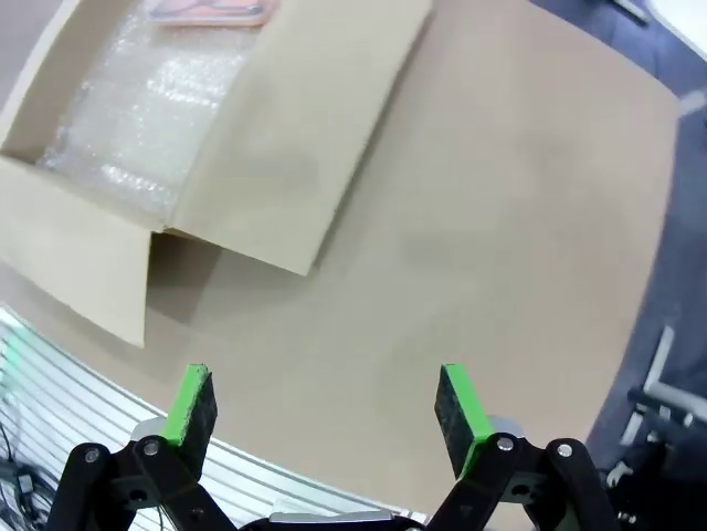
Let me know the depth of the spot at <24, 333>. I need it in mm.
About 528 mm.

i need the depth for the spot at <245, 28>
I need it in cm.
About 36.5 cm.

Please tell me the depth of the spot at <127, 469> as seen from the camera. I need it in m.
About 0.085 m.

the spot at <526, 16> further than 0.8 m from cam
No.

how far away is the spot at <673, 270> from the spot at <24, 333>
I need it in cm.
About 196.1 cm.

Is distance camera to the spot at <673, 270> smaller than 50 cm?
No.

